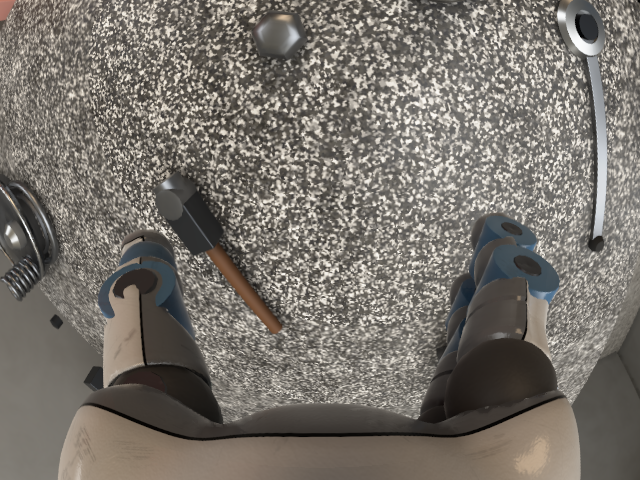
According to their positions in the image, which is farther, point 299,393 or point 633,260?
point 299,393

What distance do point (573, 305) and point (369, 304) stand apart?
34.7 cm

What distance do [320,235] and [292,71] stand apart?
0.566ft

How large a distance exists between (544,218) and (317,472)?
0.36m

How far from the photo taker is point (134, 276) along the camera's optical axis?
0.07m

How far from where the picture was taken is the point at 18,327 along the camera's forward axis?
1.932ft

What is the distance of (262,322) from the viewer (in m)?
0.41

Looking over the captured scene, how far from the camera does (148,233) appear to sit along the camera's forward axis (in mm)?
101

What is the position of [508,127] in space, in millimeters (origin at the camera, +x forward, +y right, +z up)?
(225, 183, 109)

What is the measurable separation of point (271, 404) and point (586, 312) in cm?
66.5

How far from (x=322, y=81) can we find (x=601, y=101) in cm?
29.9

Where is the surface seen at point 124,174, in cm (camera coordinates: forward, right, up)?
(30.1, -24.6, 8.2)

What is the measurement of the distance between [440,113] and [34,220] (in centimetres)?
68.0

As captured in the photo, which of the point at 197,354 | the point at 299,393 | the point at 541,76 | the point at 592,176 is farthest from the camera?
the point at 299,393

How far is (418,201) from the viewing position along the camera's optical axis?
0.28m

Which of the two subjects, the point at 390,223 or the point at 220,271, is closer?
the point at 390,223

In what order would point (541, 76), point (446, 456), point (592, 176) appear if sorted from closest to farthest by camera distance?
1. point (446, 456)
2. point (541, 76)
3. point (592, 176)

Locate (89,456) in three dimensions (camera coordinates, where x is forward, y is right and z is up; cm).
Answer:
(2.4, -3.3, -3.1)

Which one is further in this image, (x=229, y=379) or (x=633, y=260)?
(x=229, y=379)

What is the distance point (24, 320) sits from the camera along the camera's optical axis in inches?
24.47

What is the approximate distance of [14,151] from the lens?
11.53 inches

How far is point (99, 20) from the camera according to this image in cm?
19.3

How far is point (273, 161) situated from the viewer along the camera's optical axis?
0.908 ft
